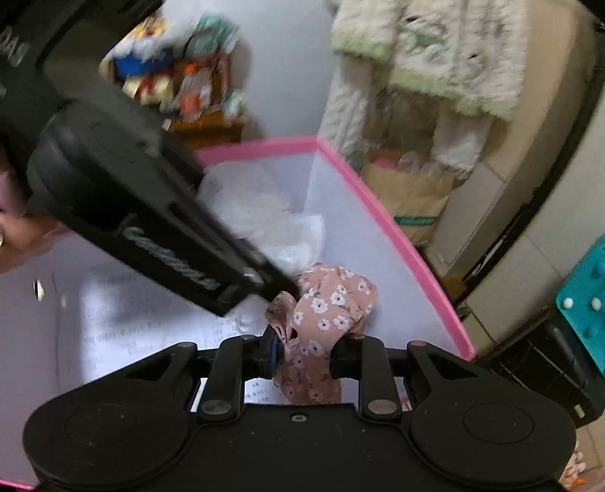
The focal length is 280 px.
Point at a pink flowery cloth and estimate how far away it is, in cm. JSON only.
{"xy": [335, 306], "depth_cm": 11.0}
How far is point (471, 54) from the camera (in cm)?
47.0
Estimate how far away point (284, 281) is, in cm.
13.2
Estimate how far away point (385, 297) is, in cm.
18.9
